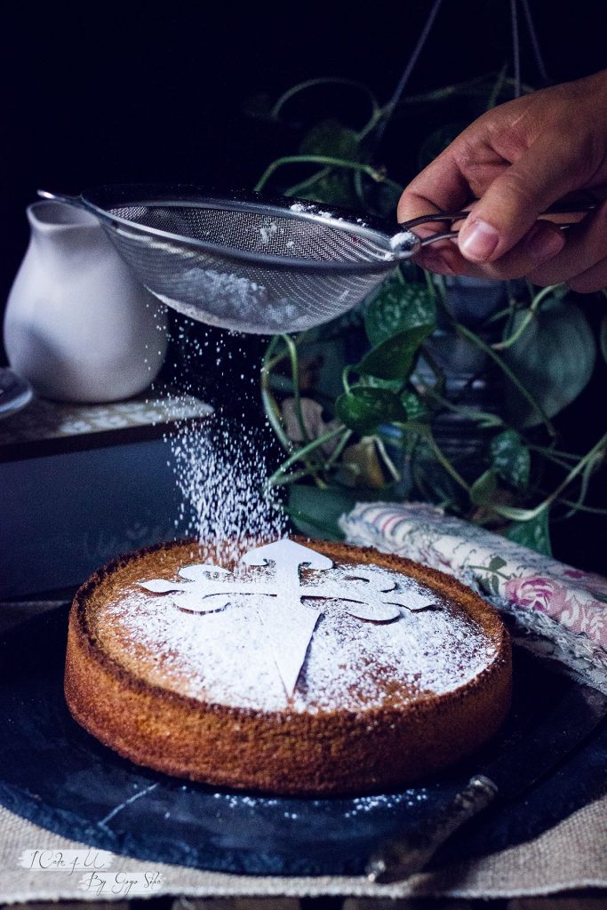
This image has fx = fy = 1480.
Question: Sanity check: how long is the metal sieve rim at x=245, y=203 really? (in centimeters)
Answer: 16.5 cm

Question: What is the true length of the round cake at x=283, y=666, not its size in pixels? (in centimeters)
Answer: 19.6 cm

